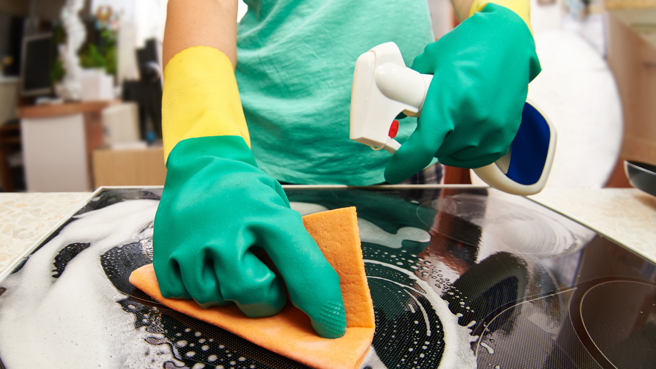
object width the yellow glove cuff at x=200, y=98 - 0.098 meters.
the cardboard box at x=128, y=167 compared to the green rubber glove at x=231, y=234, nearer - The green rubber glove.
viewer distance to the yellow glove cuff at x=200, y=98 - 0.460 meters.
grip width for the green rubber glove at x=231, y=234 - 0.118 meters.
